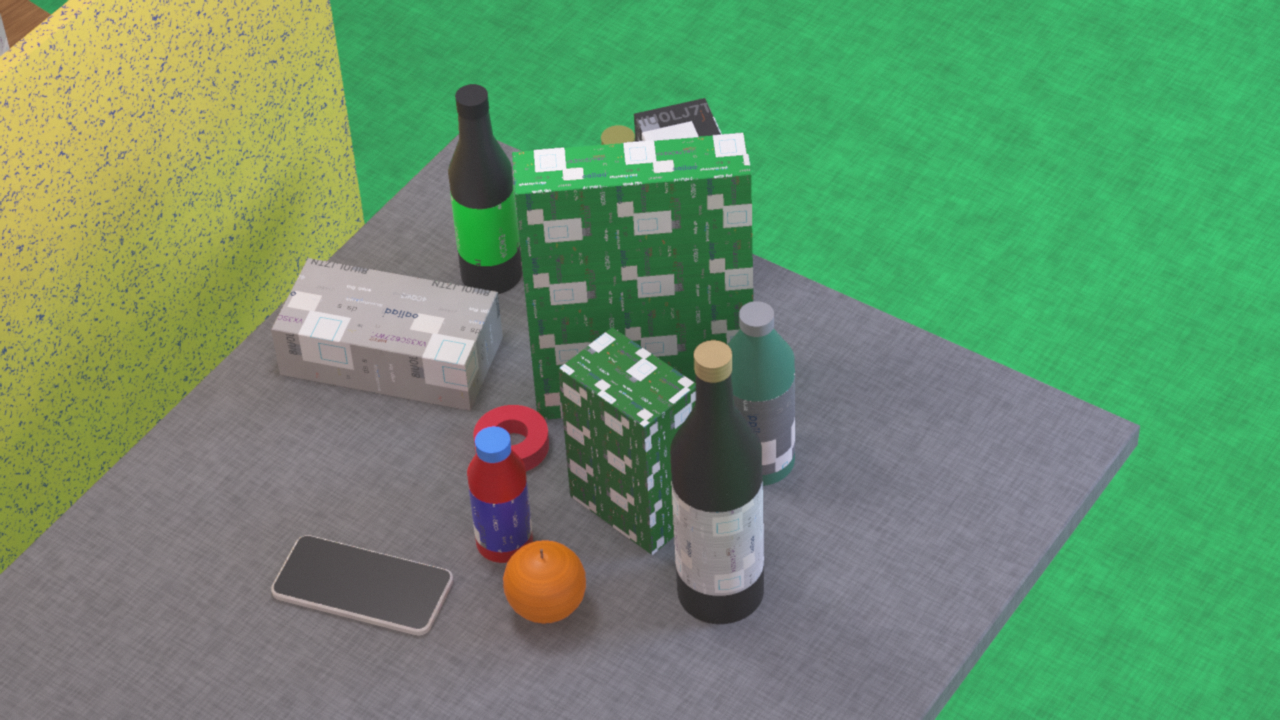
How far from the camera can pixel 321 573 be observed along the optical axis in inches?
99.02

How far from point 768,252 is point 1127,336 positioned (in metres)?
0.478

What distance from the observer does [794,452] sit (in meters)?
2.580

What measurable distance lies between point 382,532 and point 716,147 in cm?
46.0

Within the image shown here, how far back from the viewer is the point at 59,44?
2.599 meters

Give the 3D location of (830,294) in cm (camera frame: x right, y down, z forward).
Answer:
(18.3, -6.3, 273.5)

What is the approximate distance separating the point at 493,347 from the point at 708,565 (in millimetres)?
386

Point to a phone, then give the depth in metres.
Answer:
(362,585), 2.504 metres

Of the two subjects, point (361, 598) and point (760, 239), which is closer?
point (361, 598)

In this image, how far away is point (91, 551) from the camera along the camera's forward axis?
2.554m

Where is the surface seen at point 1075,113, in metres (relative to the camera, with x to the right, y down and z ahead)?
(0.592, -0.335, 3.883)

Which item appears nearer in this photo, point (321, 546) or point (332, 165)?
point (321, 546)

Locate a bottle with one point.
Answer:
[483, 199]

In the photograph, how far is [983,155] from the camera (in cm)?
383.4

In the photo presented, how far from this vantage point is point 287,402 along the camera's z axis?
2.668 metres

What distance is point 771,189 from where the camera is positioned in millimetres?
3805

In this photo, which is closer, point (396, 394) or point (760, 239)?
point (396, 394)

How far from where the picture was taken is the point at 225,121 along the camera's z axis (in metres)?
2.869

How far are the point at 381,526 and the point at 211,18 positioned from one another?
1.840 feet
